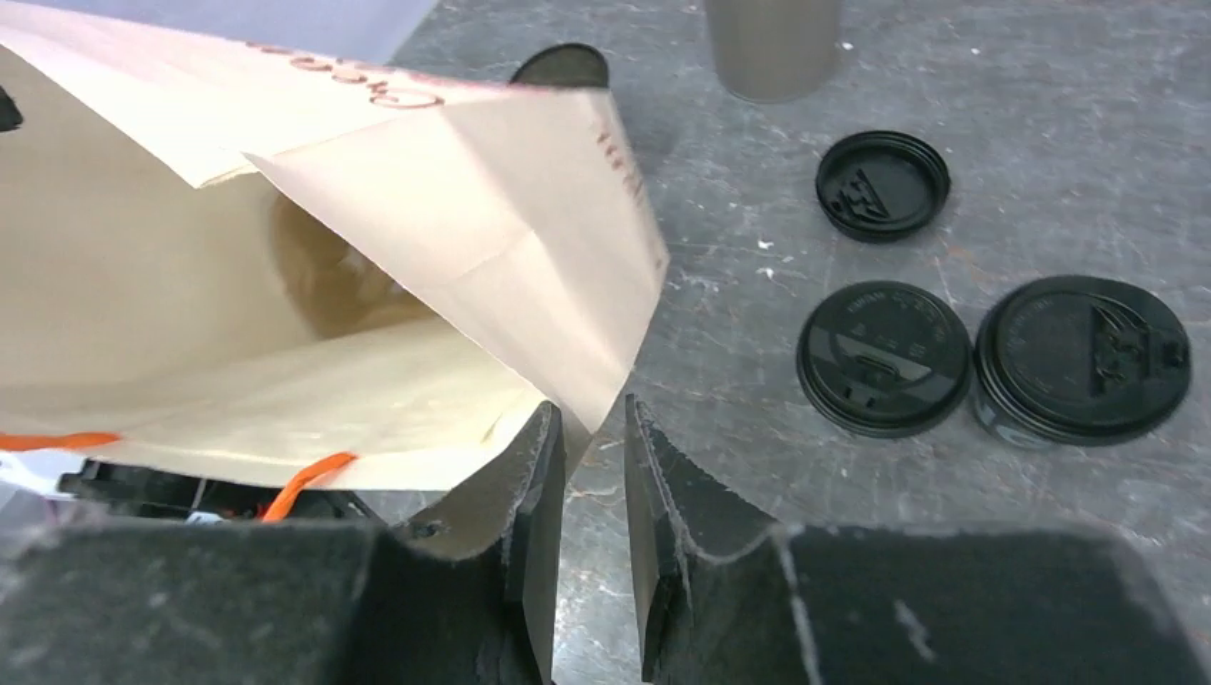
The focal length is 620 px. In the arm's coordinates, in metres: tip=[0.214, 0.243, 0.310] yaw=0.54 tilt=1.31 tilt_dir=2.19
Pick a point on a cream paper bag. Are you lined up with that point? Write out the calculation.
Cream paper bag: at (187, 153)
Where the gripper would land if lowered vertically: (733, 539)
Error right in the picture ≈ -0.079 m
Error up in the picture ≈ 0.052 m
Picture right, in the arm's axes = (cos(yaw), sin(yaw)) = (cos(0.54), sin(0.54)) = (0.858, 0.514)
Picture up, in the arm's axes = (-sin(yaw), cos(yaw)) = (-0.514, 0.858)
Move = error right · picture right + error up · picture up = -0.079 · (0.858, 0.514) + 0.052 · (-0.514, 0.858) = (-0.095, 0.004) m
Goal = tip + move = (0.214, 0.243) + (-0.095, 0.004) = (0.119, 0.247) m
Distance to move = √((-0.095)² + 0.004²) = 0.095 m
Lined up (within 0.02 m)? 0.095 ≥ 0.02, so no
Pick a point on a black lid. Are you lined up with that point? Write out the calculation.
Black lid: at (884, 343)
Where the gripper would land if lowered vertically: (733, 539)
Error right in the picture ≈ 0.099 m
Error up in the picture ≈ 0.088 m
Picture right, in the arm's axes = (cos(yaw), sin(yaw)) = (cos(0.54), sin(0.54)) = (0.858, 0.514)
Picture up, in the arm's axes = (-sin(yaw), cos(yaw)) = (-0.514, 0.858)
Move = error right · picture right + error up · picture up = 0.099 · (0.858, 0.514) + 0.088 · (-0.514, 0.858) = (0.040, 0.126) m
Goal = tip + move = (0.214, 0.243) + (0.040, 0.126) = (0.254, 0.369) m
Distance to move = √(0.040² + 0.126²) = 0.132 m
Lined up (within 0.02 m)? 0.132 ≥ 0.02, so no
